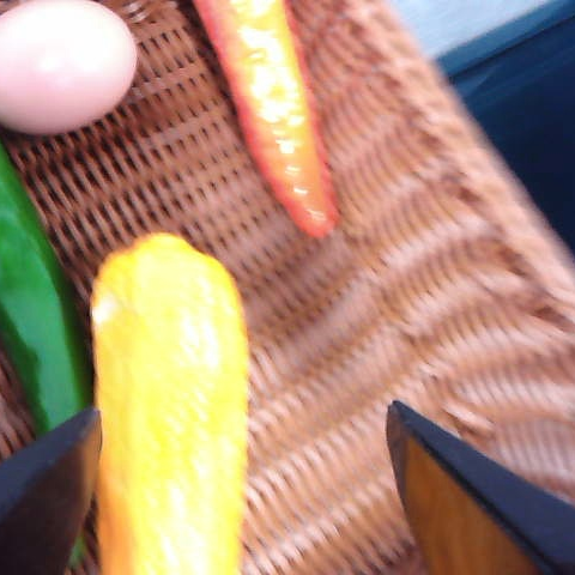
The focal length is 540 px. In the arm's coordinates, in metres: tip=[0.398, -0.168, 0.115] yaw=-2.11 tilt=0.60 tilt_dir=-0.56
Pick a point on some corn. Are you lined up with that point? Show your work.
Corn: pixel (171, 394)
Going straight down, the gripper lands at: (247, 420)
Error right in the image ≈ -0.022 m
Error up in the image ≈ 0.006 m
Image right, in the arm's axes = (cos(yaw), sin(yaw)) = (cos(-2.11), sin(-2.11)) = (-0.513, -0.858)
Image up, in the arm's axes = (-sin(yaw), cos(yaw)) = (0.858, -0.513)
Move = error right · image right + error up · image up = -0.022 · (-0.513, -0.858) + 0.006 · (0.858, -0.513) = (0.016, 0.016) m
Goal = tip + move = (0.398, -0.168) + (0.016, 0.016) = (0.414, -0.152) m
Length of the move = √(0.016² + 0.016²) = 0.023 m
Lined up (within 0.02 m)? 0.023 ≥ 0.02, so no
